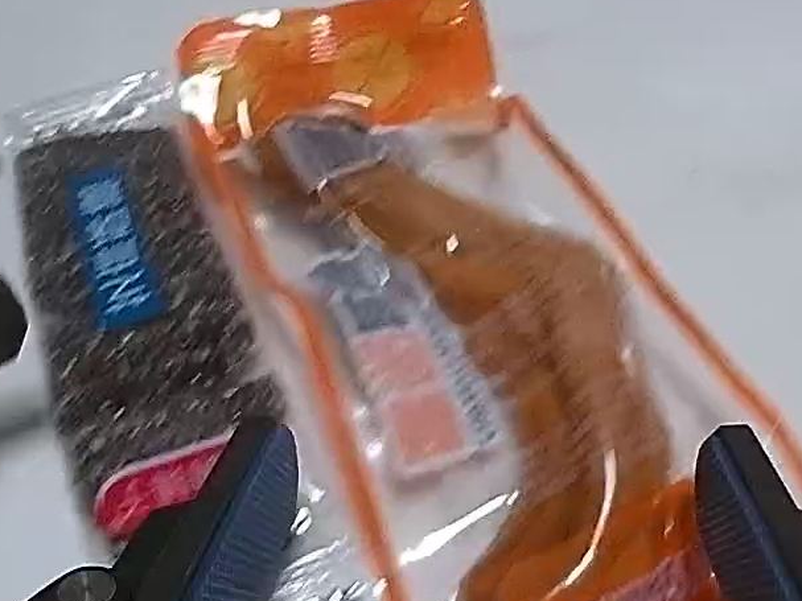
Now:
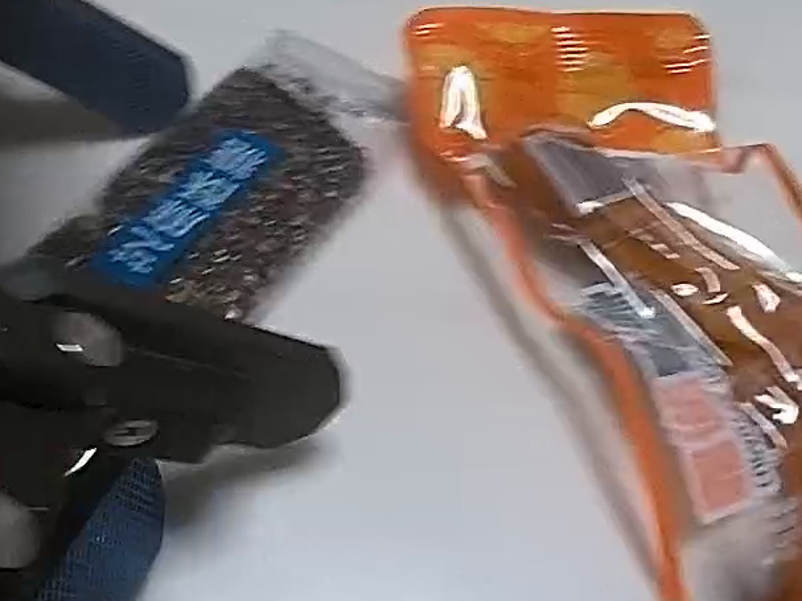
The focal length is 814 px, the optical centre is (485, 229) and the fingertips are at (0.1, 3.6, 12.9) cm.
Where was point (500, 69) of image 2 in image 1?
[268, 67]
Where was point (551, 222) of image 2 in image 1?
[297, 203]
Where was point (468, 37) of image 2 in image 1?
[235, 43]
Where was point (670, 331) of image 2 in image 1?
[399, 291]
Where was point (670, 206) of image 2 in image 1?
[412, 170]
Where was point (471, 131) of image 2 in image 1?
[239, 129]
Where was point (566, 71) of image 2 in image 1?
[336, 59]
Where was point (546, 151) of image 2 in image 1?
[290, 135]
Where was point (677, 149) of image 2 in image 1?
[440, 113]
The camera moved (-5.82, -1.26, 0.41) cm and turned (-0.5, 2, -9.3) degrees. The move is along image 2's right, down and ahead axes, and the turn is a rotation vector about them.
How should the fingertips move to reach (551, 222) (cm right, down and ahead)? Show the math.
Same point in image 1: (297, 203)
Lens distortion: small
Corrected for the turn = (297, 203) rotated by (0.5, -2, 9.3) degrees = (274, 163)
Parallax in x = 274 − 551 = -277 px
Pixels from centre = 274 − 485 = -211 px
Depth = (focal length × move right − pixels from centre × move ahead) ÷ parallax = (814 × (-5.82) − (-211) × 0.41) ÷ (-277) = (-4737.48 − (-86.51)) ÷ (-277) = -4650.97 ÷ (-277) = 16.8 cm
Right of the camera = (x − centre x) × depth ÷ focal length = (551 − 485) × 16.8 ÷ 814 = 1.4 cm
Down from the camera = (y − centre y) × depth ÷ focal length = (222 − 229) × 16.8 ÷ 814 = -0.1 cm
From the fingertips = (right, down, depth) − fingertips = (1.4, -0.1, 16.8) − (0.1, 3.6, 12.9) = (1.3, -3.7, 3.9) cm
Would the fingertips close on that exact spot? no
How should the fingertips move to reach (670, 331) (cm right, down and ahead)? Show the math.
Same point in image 1: (399, 291)
Lens distortion: small
Corrected for the turn = (399, 291) rotated by (0.5, -2, 9.3) degrees = (362, 267)
Parallax in x = 362 − 670 = -308 px
Pixels from centre = 362 − 485 = -123 px
Depth = (focal length × move right − pixels from centre × move ahead) ÷ parallax = (814 × (-5.82) − (-123) × 0.41) ÷ (-308) = (-4737.48 − (-50.43)) ÷ (-308) = -4687.05 ÷ (-308) = 15.2 cm
Right of the camera = (x − centre x) × depth ÷ focal length = (670 − 485) × 15.2 ÷ 814 = 3.5 cm
Down from the camera = (y − centre y) × depth ÷ focal length = (331 − 229) × 15.2 ÷ 814 = 1.9 cm
From the fingertips = (right, down, depth) − fingertips = (3.5, 1.9, 15.2) − (0.1, 3.6, 12.9) = (3.4, -1.7, 2.3) cm
Would the fingertips close on that exact spot? no
